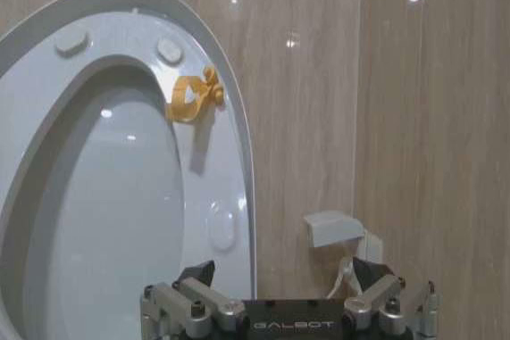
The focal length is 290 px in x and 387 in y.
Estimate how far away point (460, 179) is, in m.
0.450
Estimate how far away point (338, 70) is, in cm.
72.7
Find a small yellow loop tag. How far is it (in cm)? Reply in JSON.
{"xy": [209, 91], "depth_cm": 36.3}
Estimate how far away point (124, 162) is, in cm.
40.3
